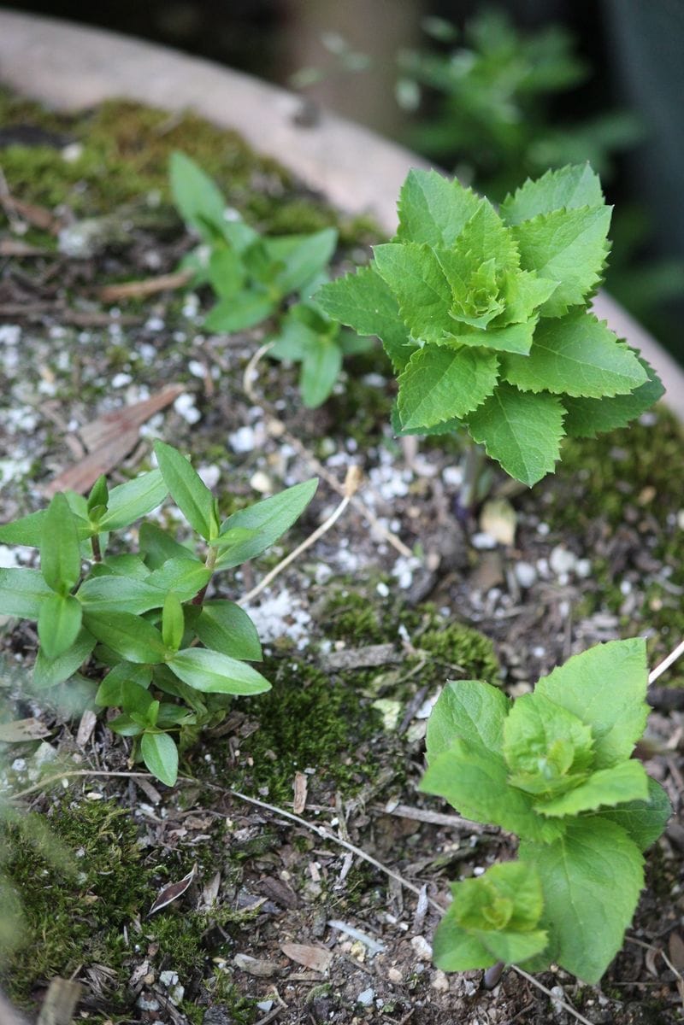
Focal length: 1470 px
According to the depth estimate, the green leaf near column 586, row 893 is 12.7 inches from the camera.
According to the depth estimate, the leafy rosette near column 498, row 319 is 13.9 inches from the camera.
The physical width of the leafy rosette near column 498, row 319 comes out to 2.9 inches.
